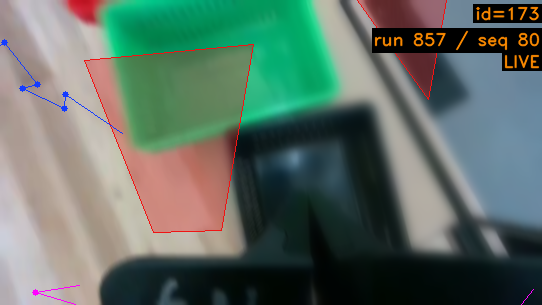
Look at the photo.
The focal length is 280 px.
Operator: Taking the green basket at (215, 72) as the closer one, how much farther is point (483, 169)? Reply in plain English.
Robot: Point (483, 169) is farther from the camera than the green basket at (215, 72) by 842 mm.
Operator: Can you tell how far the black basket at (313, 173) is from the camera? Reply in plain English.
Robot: The black basket at (313, 173) sits 294 mm from the camera.
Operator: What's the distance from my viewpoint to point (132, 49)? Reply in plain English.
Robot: Point (132, 49) is at a depth of 265 mm.
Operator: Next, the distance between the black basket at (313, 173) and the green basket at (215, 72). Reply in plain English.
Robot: Straight-line distance, the black basket at (313, 173) to the green basket at (215, 72): 157 mm.
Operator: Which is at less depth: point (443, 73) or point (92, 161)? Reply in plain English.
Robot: For point (443, 73) versus point (92, 161), closer to the camera is point (92, 161).
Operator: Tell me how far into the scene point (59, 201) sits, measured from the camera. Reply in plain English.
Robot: The range from the camera to point (59, 201) is 298 mm.
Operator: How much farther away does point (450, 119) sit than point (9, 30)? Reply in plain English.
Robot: The camera's distance to point (450, 119) is greater than its distance to point (9, 30) by 859 mm.
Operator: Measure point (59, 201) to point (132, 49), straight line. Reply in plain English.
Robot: Going straight from point (59, 201) to point (132, 49) covers 185 mm.
